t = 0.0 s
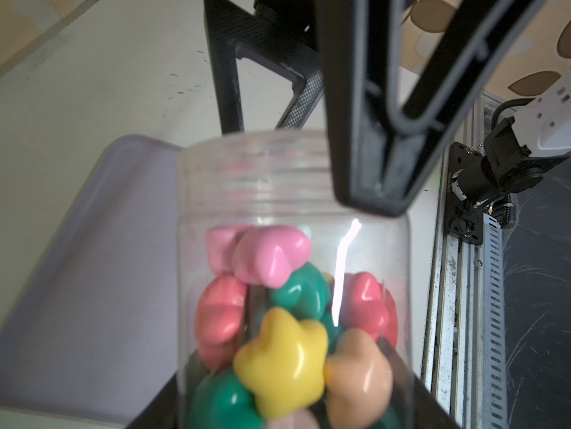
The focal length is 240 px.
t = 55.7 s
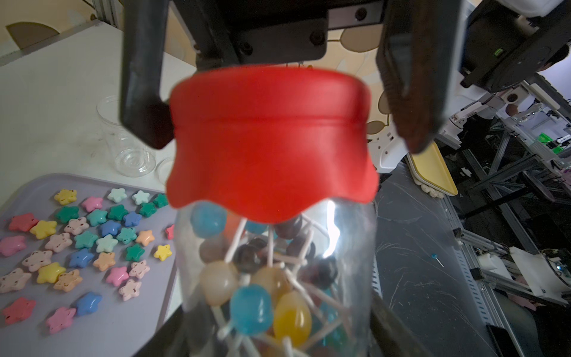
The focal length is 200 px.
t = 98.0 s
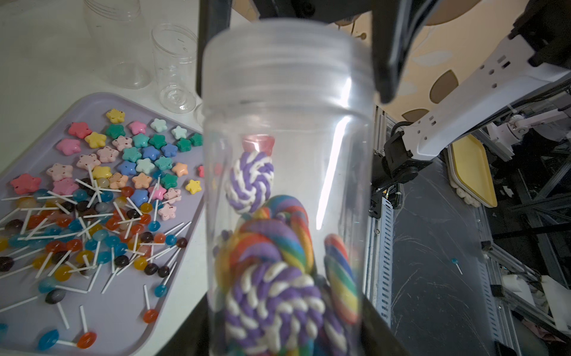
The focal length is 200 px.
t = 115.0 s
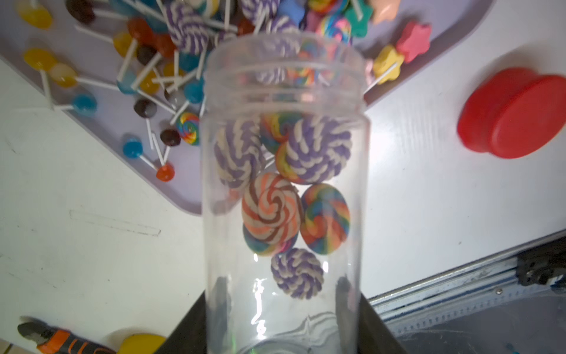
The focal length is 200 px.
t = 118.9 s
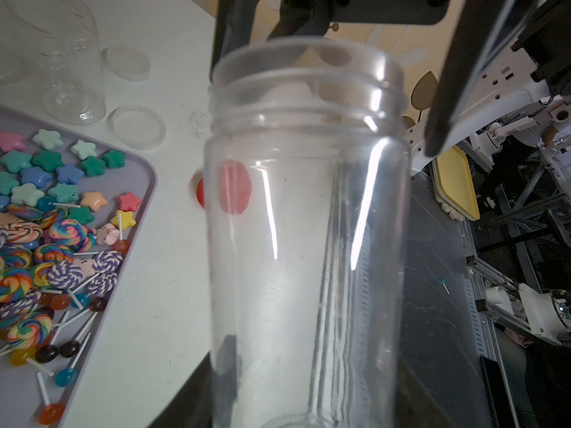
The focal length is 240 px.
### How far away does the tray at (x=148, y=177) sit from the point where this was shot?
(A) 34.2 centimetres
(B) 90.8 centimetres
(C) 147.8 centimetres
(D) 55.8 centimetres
A

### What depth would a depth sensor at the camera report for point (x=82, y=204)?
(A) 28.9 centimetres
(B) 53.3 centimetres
A

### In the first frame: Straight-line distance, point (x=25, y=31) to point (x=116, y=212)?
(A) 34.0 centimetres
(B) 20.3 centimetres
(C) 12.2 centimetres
A

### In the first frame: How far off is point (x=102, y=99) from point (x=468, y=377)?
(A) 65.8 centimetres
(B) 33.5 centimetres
A

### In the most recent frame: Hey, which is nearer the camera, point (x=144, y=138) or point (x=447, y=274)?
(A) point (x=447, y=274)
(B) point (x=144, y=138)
B

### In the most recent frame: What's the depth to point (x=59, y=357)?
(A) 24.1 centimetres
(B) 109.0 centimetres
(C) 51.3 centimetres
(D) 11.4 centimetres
A

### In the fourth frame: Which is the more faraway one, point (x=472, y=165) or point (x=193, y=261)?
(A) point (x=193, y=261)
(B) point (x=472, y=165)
A

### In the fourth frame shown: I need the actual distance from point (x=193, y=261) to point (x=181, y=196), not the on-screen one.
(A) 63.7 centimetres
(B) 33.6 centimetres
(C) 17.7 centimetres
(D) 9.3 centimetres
D

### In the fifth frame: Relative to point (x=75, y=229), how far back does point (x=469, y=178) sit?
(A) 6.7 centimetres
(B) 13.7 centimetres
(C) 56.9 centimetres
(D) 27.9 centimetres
C

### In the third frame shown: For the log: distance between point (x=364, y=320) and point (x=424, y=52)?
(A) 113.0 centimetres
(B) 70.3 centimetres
B

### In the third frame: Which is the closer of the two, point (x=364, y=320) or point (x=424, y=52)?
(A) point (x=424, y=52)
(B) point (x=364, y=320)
B

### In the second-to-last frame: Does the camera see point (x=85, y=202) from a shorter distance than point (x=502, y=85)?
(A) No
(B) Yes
A

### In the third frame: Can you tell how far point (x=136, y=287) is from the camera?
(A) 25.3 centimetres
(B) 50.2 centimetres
A

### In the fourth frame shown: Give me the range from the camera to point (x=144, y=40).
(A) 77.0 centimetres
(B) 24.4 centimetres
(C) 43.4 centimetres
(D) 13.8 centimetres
D

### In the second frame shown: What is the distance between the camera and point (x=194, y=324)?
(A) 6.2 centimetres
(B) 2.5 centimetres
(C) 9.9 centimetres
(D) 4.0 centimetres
A

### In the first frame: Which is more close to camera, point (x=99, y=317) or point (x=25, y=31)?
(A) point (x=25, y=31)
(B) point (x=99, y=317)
B

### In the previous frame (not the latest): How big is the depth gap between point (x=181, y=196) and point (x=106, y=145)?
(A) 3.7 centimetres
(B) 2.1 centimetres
A

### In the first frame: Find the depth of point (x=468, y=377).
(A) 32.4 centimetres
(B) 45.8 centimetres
A

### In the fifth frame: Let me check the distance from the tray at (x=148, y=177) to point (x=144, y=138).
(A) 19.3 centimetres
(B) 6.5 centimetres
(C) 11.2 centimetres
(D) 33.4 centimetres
B

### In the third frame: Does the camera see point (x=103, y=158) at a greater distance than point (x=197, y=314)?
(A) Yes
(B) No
A

